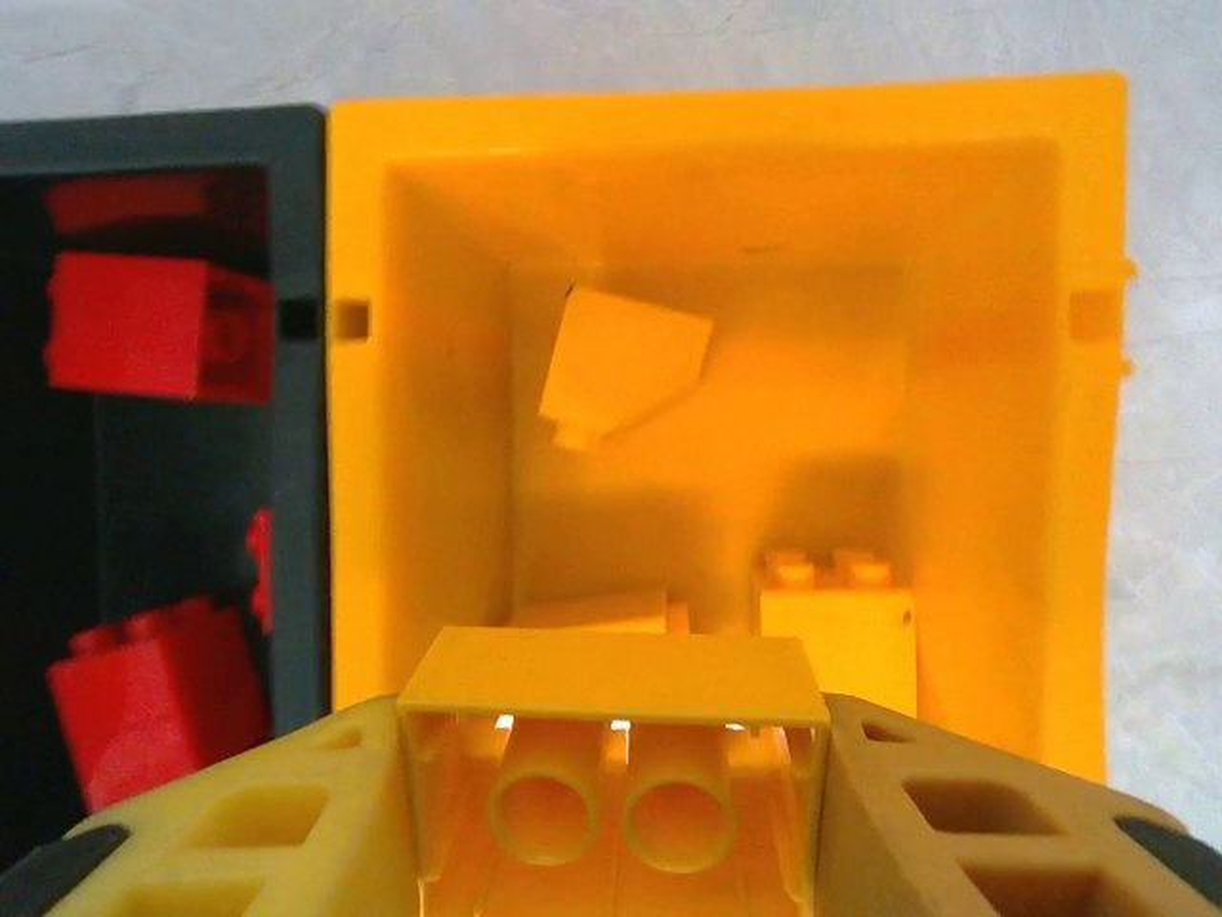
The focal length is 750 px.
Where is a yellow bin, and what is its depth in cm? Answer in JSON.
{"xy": [888, 266], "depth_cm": 18.1}
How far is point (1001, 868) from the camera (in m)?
0.06
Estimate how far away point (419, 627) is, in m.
0.14
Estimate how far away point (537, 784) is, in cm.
8.7
